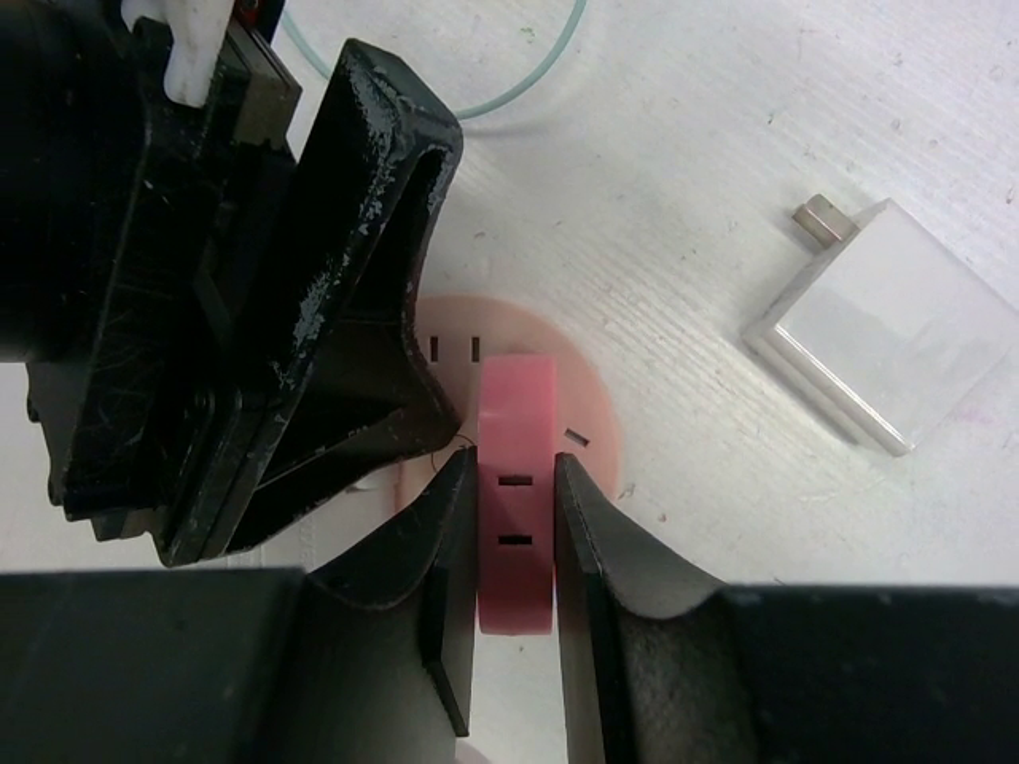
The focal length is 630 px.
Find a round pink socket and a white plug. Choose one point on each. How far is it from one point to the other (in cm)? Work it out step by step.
Round pink socket: pixel (465, 330), depth ~ 18.7 cm
White plug: pixel (886, 330), depth ~ 18.0 cm
Offset across the image ~ 12.2 cm
Depth offset = 18.7 - 18.0 = 0.7 cm
Total distance = sqrt(offset across the image**2 + depth offset**2) = sqrt(12.2**2 + 0.7**2) = 12.2 cm
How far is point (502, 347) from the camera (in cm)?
18.7
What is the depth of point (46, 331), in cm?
9.2
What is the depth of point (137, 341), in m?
0.09
